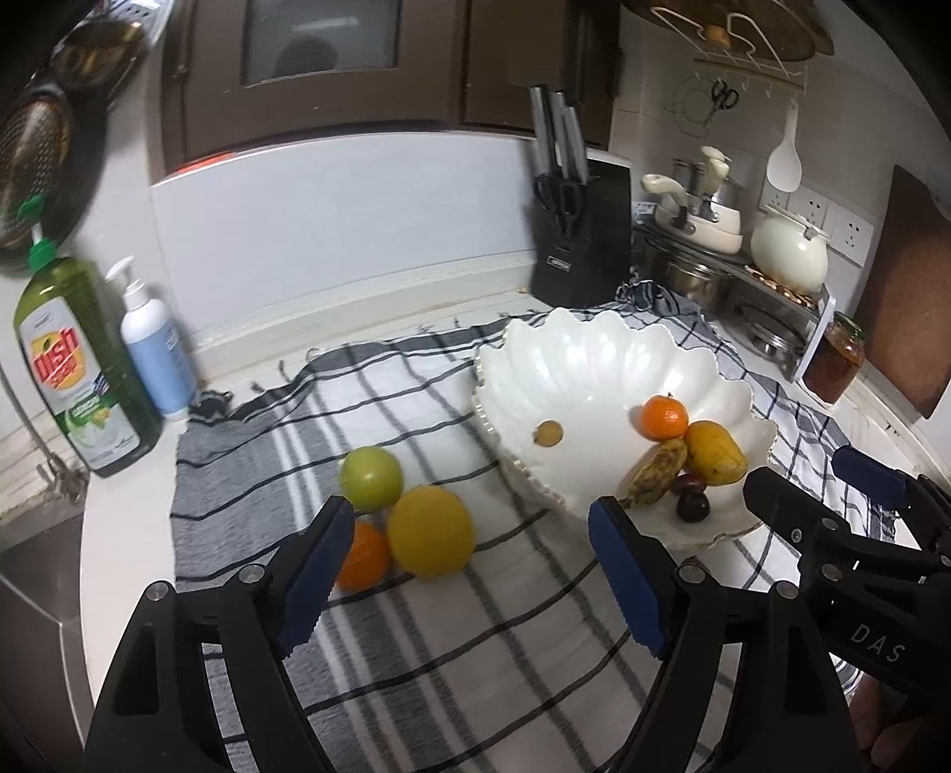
Relative to the orange seen at <364, 567>, the lemon seen at <431, 533> is, in the camera's directions, 42mm right, 25mm up and 3mm forward.
As the camera sees it, getting the orange seen at <364, 567> to the cloth seen at <506, 664> takes a move of 87mm right, 59mm down and 20mm back.
